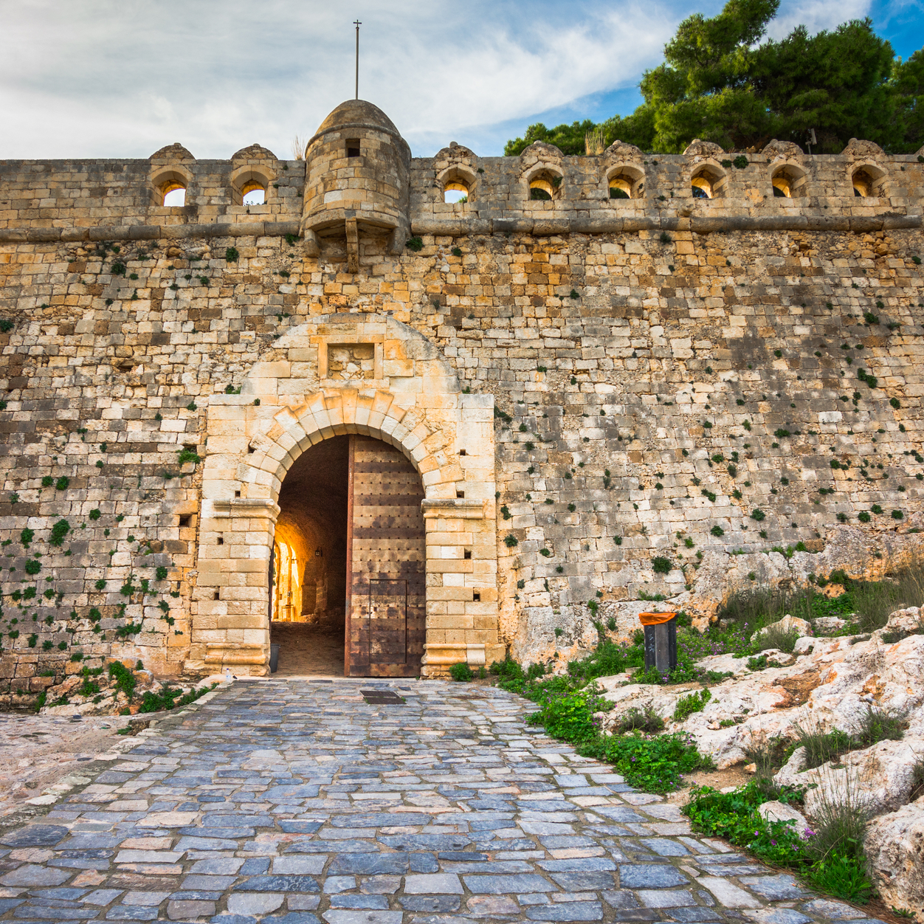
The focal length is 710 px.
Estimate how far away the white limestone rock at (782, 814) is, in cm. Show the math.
Edge pixels: (759, 806), (811, 832)
Actual size ≈ 31.7 cm
Size in pixels = √((811 - 759)² + (832 - 806)²) = 58 px
Depth = focal length · actual size / size in pixels = 710 · 31.7 / 58 = 388.1 cm
